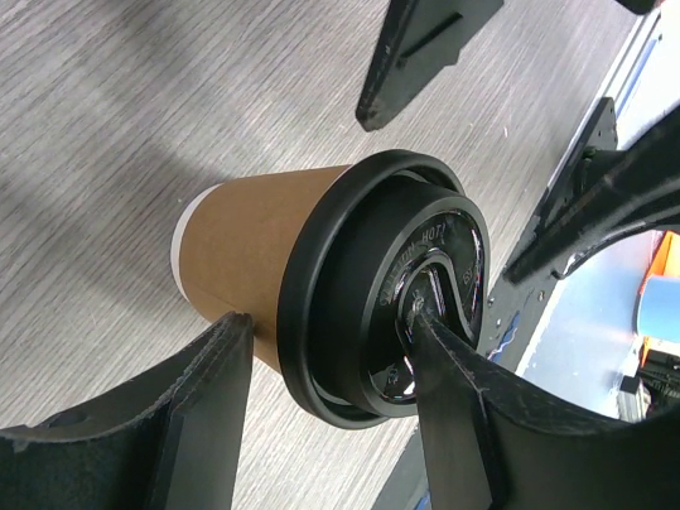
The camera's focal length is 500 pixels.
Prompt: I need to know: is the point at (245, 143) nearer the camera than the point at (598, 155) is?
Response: Yes

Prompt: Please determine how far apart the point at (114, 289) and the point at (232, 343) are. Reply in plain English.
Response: The estimated distance from the point at (232, 343) to the point at (114, 289) is 0.089 m.

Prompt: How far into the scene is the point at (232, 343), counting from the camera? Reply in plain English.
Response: From the lens, the point at (232, 343) is about 0.120 m away.

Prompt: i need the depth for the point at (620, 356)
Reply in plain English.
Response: From the lens, the point at (620, 356) is about 0.769 m away.

